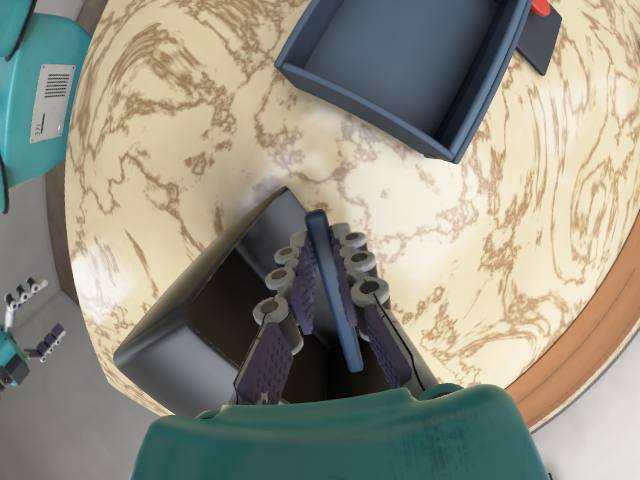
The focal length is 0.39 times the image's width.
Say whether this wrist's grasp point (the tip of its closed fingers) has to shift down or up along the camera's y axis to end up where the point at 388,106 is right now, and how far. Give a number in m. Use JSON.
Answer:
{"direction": "up", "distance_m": 0.175}

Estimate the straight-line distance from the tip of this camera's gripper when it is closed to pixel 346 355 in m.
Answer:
0.106

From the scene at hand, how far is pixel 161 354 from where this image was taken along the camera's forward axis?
0.113 meters

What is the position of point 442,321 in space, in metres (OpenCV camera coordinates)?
(0.251, 0.167, 0.443)

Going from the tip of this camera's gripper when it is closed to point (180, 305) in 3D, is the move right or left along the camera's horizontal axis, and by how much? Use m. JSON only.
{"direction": "left", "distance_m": 0.071}

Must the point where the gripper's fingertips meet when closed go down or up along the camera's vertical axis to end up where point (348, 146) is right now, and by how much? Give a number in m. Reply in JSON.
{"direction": "up", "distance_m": 0.139}

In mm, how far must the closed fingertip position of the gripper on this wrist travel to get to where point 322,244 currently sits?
8

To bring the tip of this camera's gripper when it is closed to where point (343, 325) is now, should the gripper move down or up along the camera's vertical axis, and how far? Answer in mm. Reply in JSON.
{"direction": "down", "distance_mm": 57}

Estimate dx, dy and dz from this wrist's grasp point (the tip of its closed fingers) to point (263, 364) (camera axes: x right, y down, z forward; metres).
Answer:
(-0.021, 0.032, -0.076)

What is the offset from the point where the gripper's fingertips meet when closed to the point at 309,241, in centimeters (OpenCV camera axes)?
(-0.9, -0.8, 0.2)

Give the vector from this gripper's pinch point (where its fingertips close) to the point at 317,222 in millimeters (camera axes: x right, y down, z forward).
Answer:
(-4, -20, -1)

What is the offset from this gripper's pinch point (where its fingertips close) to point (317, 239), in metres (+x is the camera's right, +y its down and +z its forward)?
(-0.004, -0.010, 0.004)

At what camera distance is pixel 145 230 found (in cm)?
40.0

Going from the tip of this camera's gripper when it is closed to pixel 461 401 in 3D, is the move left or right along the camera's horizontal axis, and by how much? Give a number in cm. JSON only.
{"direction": "right", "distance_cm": 2.3}

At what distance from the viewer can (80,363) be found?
1.290m

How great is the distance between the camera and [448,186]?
1.094 ft

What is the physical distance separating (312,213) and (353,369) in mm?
152

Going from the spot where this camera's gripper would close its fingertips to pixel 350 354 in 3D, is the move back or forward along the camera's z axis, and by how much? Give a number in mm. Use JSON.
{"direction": "forward", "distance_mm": 48}
